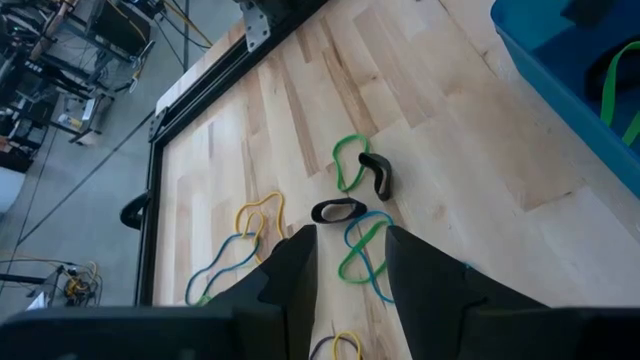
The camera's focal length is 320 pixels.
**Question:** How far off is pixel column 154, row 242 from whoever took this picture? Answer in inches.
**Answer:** 21.3 inches

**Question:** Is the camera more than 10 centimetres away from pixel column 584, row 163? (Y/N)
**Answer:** Y

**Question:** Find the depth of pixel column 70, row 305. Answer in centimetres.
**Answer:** 261.0 centimetres

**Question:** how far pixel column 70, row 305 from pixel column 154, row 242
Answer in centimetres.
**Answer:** 286.9 centimetres

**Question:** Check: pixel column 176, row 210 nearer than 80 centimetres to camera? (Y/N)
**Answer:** Y

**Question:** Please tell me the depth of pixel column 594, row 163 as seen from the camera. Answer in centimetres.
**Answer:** 22.6 centimetres

